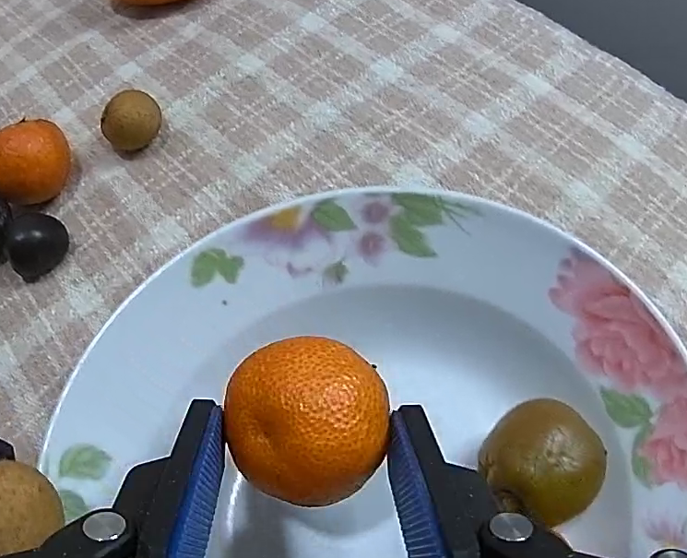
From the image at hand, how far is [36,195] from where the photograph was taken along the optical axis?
0.671 ft

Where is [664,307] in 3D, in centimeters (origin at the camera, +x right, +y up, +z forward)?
(11.1, -1.0, 17.4)

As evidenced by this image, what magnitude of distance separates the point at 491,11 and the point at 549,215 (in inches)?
4.71

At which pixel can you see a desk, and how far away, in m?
[481,80], 0.227 m

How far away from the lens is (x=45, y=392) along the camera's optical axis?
6.82 inches

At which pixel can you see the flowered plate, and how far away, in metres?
(491, 255), 0.158 metres

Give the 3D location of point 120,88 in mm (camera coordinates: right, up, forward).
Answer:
(-105, 91, 245)

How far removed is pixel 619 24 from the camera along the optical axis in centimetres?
35.7

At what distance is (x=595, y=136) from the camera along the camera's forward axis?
209 mm

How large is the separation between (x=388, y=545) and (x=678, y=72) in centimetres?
37.8

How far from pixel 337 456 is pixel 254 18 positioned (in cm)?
22.3

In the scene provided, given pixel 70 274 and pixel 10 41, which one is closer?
pixel 70 274

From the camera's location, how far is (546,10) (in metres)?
0.40

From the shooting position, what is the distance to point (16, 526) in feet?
0.32

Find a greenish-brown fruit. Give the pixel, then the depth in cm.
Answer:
(543, 461), 12.4 cm

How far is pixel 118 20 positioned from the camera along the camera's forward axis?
0.891ft

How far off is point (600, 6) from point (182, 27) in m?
0.30

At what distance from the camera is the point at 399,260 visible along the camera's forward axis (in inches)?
6.43

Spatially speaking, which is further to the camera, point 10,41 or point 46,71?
point 10,41

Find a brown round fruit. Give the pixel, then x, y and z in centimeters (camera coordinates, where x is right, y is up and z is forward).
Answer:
(131, 120), at (-8.3, 6.3, 20.8)

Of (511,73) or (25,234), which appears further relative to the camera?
(511,73)

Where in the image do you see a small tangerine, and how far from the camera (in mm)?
(27,161), 195 mm
